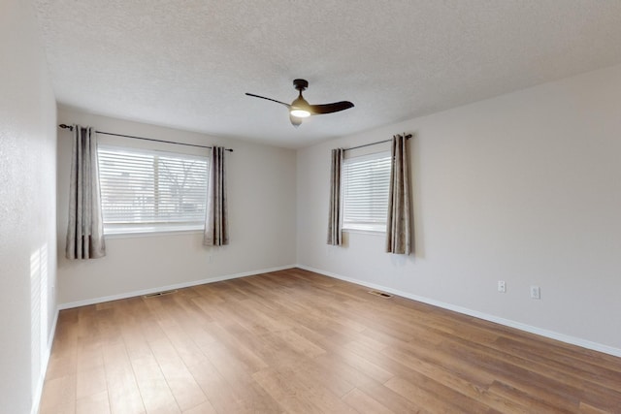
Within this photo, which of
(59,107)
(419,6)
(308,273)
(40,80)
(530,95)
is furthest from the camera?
(308,273)

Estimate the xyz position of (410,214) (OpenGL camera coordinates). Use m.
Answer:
(1.42, -0.11, -3.99)

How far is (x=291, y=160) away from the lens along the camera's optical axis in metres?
6.03

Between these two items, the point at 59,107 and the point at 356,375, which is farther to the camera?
the point at 59,107

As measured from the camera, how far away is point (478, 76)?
107 inches

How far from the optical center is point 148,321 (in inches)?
127

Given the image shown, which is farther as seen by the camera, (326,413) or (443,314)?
(443,314)

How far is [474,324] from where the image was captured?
10.3 feet

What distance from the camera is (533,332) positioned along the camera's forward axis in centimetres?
293

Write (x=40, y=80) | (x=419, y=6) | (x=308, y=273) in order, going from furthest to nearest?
(x=308, y=273) > (x=40, y=80) > (x=419, y=6)

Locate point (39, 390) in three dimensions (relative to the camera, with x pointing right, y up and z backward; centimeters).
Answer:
(-186, -126, -194)

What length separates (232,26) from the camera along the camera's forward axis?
199 cm

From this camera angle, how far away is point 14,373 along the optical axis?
1310 millimetres

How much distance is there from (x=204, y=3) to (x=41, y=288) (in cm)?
240

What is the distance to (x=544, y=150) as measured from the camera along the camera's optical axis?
2889 millimetres

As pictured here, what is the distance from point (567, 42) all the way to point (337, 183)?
11.0ft

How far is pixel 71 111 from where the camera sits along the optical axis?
12.0 feet

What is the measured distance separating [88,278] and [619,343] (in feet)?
19.1

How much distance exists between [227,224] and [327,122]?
2401 mm

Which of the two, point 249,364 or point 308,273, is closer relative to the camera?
point 249,364

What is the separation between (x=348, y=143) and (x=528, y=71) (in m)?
2.71

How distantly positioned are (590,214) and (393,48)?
7.86ft

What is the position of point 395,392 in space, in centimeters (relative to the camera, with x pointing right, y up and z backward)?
(60, -131, -199)
